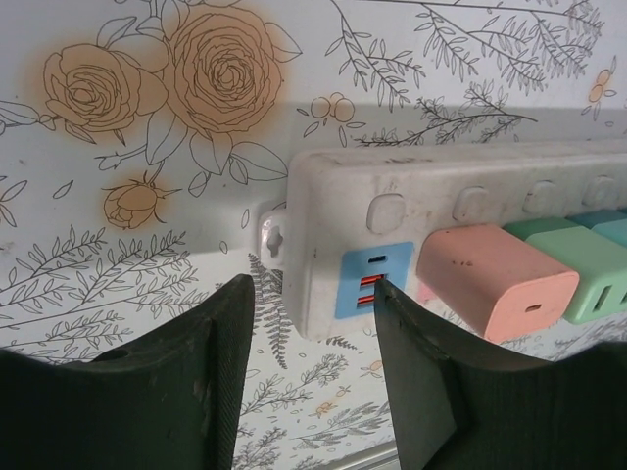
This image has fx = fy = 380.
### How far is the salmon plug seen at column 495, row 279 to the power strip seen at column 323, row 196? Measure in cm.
I get 6.8 cm.

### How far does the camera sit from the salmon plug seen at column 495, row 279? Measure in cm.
Roughly 13.5 cm from the viewpoint.

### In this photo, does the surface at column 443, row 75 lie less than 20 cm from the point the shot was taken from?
yes

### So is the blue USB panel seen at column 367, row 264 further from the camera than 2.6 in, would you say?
yes

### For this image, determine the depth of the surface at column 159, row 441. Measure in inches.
Depth: 2.7 in.

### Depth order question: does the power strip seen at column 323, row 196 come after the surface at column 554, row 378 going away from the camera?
yes

